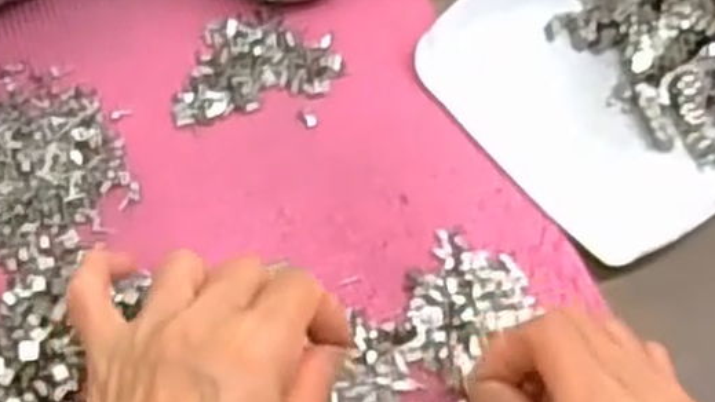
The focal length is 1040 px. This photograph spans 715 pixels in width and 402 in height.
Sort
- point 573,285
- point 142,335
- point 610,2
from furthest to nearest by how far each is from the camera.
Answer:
point 610,2 → point 573,285 → point 142,335

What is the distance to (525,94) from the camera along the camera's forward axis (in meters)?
0.516

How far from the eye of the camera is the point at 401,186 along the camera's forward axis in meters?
0.477

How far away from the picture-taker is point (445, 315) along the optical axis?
0.443m

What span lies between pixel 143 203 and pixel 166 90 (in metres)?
0.063

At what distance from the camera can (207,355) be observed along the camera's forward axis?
13.13 inches

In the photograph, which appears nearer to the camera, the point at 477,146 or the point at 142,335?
the point at 142,335

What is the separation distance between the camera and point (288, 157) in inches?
18.83

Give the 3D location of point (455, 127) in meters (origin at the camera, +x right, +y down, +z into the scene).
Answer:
(0.046, -0.035, 0.497)

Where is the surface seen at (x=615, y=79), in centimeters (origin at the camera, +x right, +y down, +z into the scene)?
(12.8, -6.2, 53.0)

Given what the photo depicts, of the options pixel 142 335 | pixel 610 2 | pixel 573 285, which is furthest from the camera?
pixel 610 2

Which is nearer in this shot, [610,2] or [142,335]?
[142,335]

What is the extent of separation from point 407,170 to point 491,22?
0.099 metres

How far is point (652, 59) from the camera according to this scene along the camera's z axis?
1.717 feet

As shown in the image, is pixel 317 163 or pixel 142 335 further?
pixel 317 163

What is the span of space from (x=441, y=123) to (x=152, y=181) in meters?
0.138

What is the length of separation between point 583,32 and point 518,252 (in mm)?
136

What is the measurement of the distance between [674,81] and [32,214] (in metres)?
0.310

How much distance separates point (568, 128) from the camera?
507 millimetres

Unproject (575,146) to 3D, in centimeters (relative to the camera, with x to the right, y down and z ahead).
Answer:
(10.2, -2.7, 50.2)

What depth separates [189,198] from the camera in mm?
461

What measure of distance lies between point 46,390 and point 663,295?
268mm

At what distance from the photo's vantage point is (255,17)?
0.517 metres
